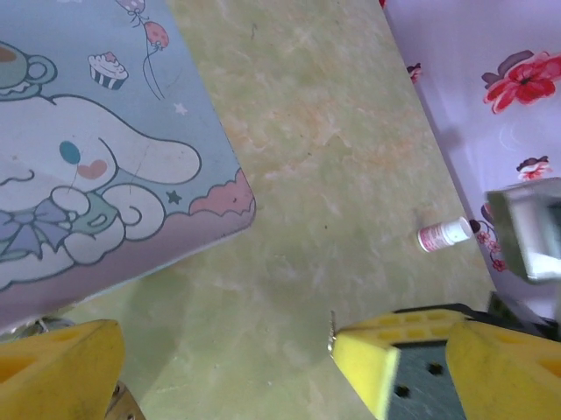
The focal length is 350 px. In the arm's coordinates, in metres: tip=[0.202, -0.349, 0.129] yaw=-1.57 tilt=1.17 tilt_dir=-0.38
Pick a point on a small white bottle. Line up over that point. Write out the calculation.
Small white bottle: pixel (446, 234)
Spot straight below the gripper: (133, 353)
Error right in the image ~ 0.300 m
Error up in the image ~ 0.147 m
Image right, in the arm's axes = (cos(yaw), sin(yaw)) = (cos(-1.57), sin(-1.57)) = (0.001, -1.000)
Image up, in the arm's axes = (-sin(yaw), cos(yaw)) = (1.000, 0.001)
Move = error right * image right + error up * image up = 0.300 * (0.001, -1.000) + 0.147 * (1.000, 0.001) = (0.147, -0.300) m
Target = tip + move = (0.202, -0.349) + (0.147, -0.300) = (0.349, -0.649) m
Length of the move = sqrt(0.147**2 + (-0.300)**2) = 0.334 m
Lined up before moving (within 0.02 m)? 0.334 >= 0.02, so no
